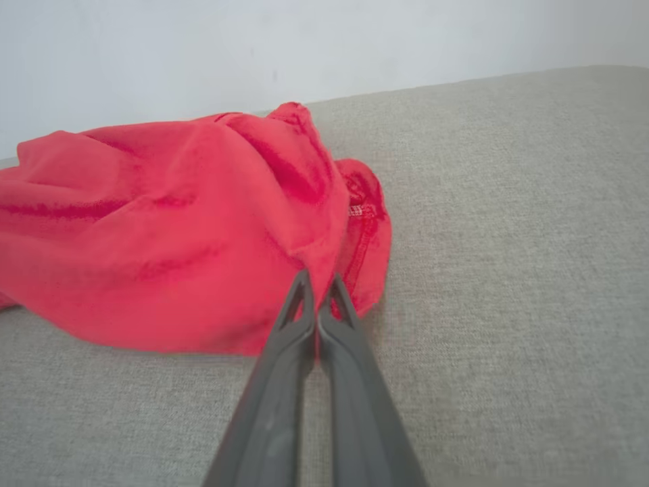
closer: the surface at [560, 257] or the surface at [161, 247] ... The surface at [560, 257]
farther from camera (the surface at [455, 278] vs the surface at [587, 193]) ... The surface at [587, 193]
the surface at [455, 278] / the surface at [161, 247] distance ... 6.3 inches
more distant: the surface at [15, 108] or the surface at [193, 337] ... The surface at [15, 108]
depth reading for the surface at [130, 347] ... 6.7 inches
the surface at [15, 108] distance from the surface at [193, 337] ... 28.6 inches
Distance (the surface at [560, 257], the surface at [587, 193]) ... 2.4 inches
